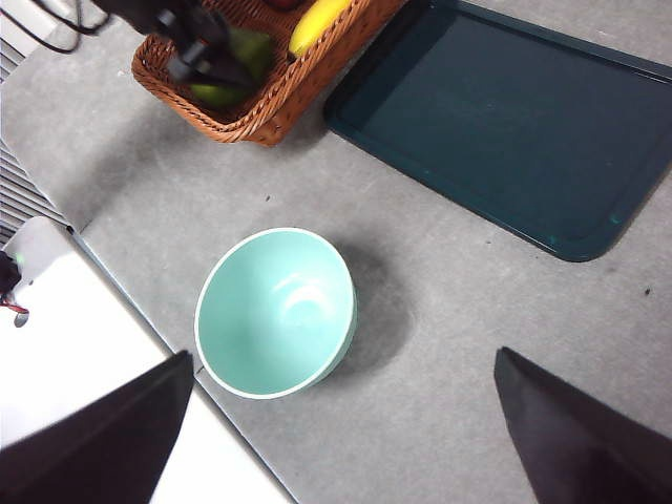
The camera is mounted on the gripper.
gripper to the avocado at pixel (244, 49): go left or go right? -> left
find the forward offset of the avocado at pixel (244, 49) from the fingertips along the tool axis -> approx. 38.5 centimetres
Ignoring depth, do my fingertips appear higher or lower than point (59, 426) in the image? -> higher
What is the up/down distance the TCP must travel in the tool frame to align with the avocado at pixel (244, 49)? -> 8.7 centimetres up
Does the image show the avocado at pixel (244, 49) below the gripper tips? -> no
